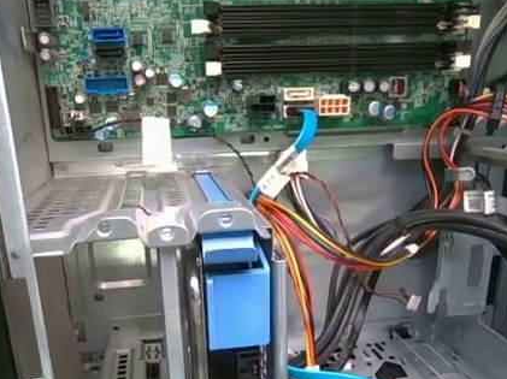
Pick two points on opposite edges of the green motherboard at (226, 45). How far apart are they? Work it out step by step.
Actual size ≈ 23.8 cm
Endpoints: (36, 45), (465, 45)
Apparent size = 465 - 36 = 429 px
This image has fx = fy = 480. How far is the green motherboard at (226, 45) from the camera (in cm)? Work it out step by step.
Depth = focal length · actual size / apparent size = 480 · 23.8 / 429 = 26.6 cm
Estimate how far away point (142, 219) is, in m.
0.153
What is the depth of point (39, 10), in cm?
24.8
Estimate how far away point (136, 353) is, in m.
0.311
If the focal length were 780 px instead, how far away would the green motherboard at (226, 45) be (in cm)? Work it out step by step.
Depth = focal length · actual size / apparent size = 780 · 23.8 / 429 = 43.3 cm
